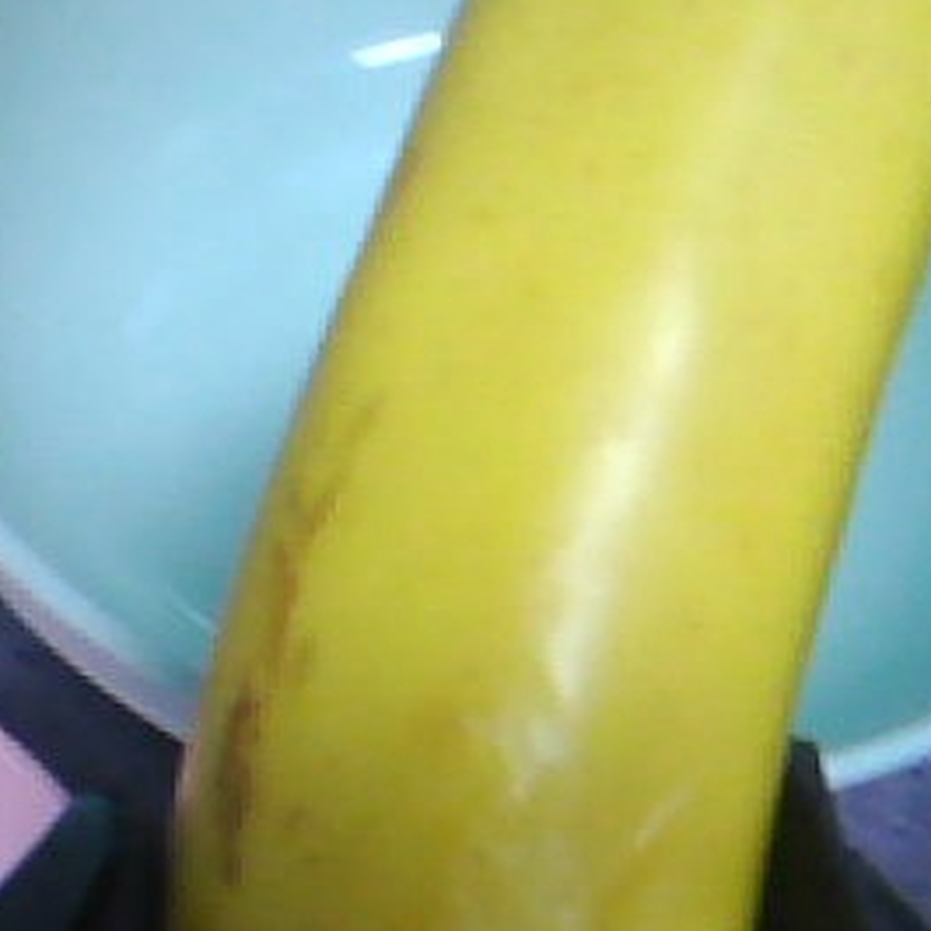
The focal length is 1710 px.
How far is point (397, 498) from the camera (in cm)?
9.9
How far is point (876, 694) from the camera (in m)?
0.23
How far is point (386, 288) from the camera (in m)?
0.11
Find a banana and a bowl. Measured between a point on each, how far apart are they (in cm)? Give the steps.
Banana: pixel (474, 792), depth ≈ 9.6 cm
Bowl: pixel (117, 36), depth ≈ 27.7 cm
Offset in the image plane ≈ 11.3 cm
Depth offset = 27.7 − 9.6 = 18.1 cm
Distance = √(offset in the image plane² + depth offset²) = √(11.3² + 18.1²) = 21.3 cm
